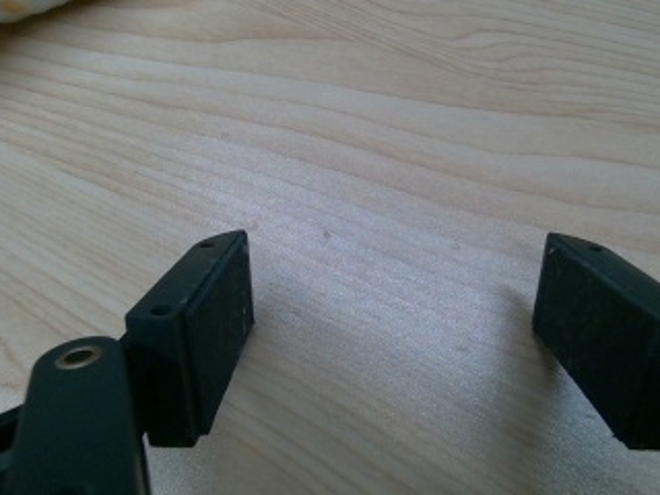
### How much farther into the scene does the surface at <279, 378> lie than the surface at <184, 298>?
3.3cm.

### the depth at the surface at <423, 463>?
9.0cm.

### I want the one farther from the camera, the surface at <539, 409> or the surface at <584, 388>.
The surface at <539, 409>.

### Could you work out the distance between the surface at <300, 223> and the surface at <279, 378>?
4.0cm.

### What distance separates the surface at <539, 409> from the surface at <423, 463>?
2.8cm.

